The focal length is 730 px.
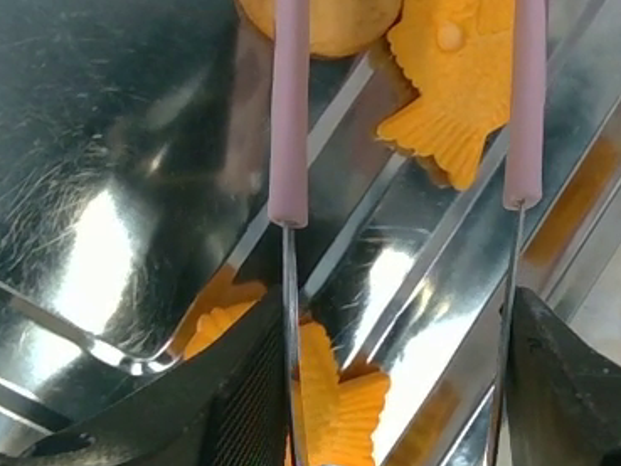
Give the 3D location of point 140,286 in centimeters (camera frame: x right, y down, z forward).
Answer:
(-4.2, 1.4, 19.2)

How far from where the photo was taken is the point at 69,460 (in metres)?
0.07

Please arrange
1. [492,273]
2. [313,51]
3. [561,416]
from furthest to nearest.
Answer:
[492,273]
[313,51]
[561,416]

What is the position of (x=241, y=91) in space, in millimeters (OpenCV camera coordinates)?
(-17, -36, 190)

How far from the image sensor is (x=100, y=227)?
0.619ft

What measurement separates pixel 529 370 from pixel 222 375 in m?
0.05

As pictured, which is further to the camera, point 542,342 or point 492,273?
point 492,273

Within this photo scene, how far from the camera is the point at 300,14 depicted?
0.499 ft

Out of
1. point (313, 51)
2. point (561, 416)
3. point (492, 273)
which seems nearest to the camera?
point (561, 416)

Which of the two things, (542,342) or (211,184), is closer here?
(542,342)

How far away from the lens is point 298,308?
19.8 centimetres

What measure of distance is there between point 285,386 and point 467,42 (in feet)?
0.33

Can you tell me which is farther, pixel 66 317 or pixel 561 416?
pixel 66 317

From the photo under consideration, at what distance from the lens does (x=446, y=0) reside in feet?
0.59

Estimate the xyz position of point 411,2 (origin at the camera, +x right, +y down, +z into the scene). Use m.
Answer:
(0.026, -0.059, 0.182)

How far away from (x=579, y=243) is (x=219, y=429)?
0.499ft

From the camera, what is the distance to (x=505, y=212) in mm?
205

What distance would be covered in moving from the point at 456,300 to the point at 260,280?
0.06 metres

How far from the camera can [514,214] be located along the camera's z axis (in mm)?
205

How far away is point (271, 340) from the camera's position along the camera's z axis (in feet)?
0.38

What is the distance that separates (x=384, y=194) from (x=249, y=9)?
6.0cm

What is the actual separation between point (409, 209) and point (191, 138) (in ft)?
0.20

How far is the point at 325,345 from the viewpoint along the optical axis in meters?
0.19
